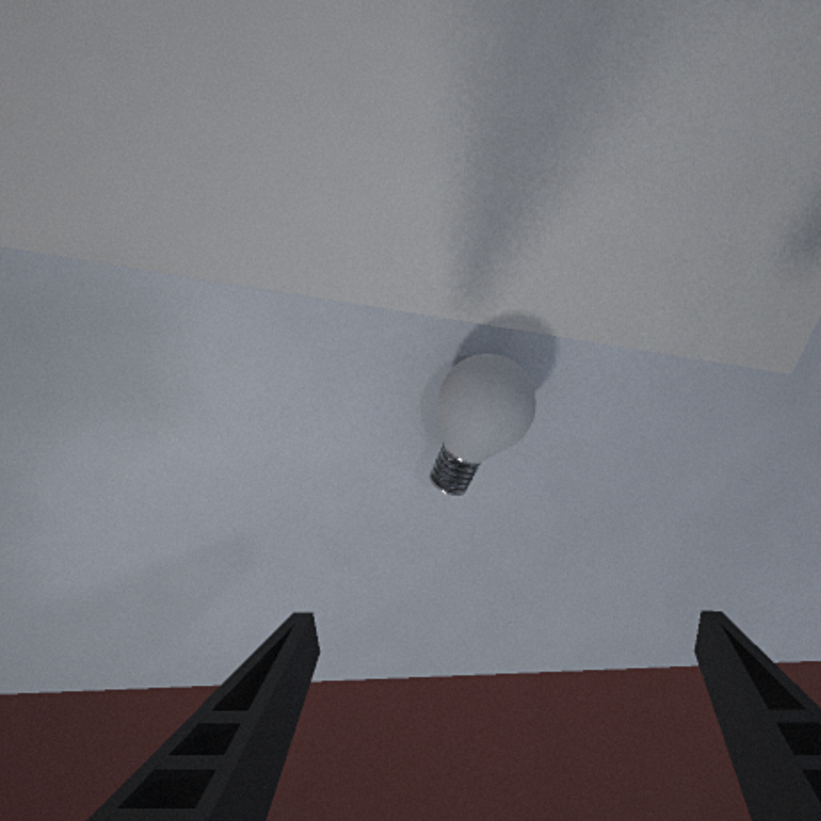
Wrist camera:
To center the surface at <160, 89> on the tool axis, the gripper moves 3.3 inches to the left and 4.1 inches up.
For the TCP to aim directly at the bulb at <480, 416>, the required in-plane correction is 0.3 inches to the left and 0.9 inches up.
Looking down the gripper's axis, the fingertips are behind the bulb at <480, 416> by 2.6 inches.
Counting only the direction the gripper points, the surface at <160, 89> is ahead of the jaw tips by 2.8 inches.
